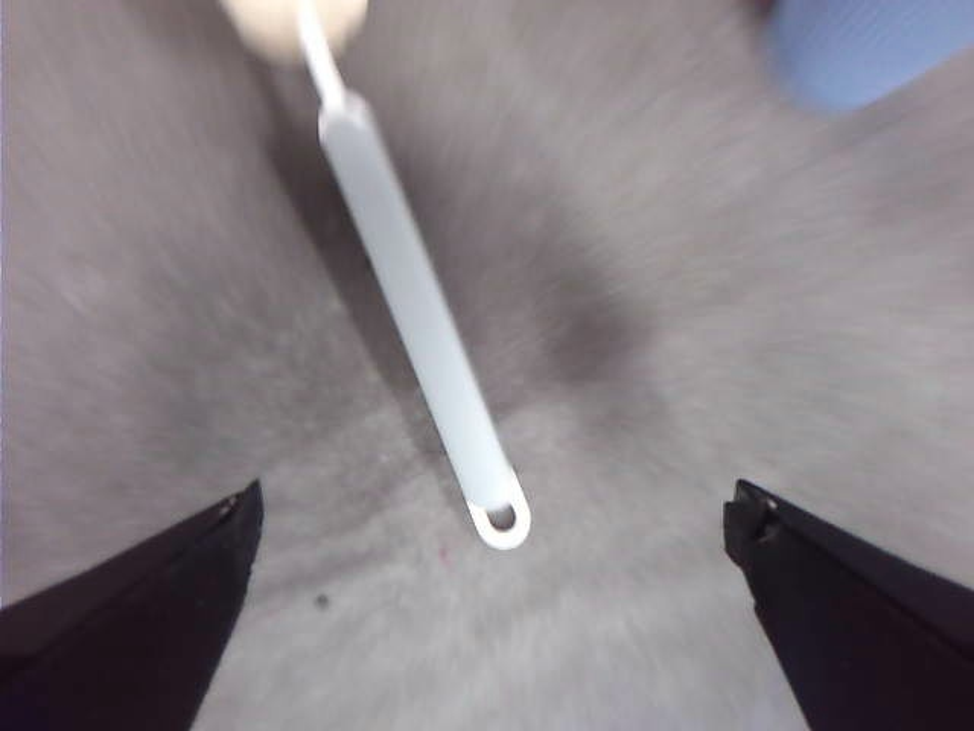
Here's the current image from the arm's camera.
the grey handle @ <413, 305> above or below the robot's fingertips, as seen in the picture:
above
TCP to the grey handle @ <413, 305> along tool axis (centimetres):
13
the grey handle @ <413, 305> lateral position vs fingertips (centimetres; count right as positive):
-3
